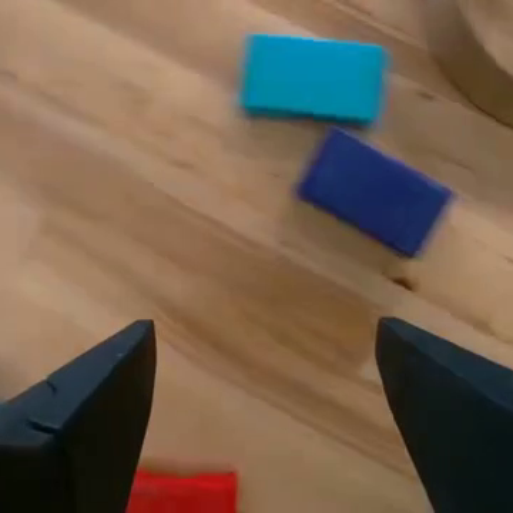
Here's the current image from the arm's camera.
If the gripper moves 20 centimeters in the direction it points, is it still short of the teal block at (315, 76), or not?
No.

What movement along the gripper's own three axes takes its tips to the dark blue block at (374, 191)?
5.2 centimeters to the right, then 1.1 centimeters up, then 10.5 centimeters forward.

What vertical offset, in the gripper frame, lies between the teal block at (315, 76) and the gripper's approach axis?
5.9 centimeters up.

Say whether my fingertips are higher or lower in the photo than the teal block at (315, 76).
Lower.

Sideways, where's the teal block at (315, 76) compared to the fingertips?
2.6 centimeters to the right.

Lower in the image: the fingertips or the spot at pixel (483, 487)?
The spot at pixel (483, 487).

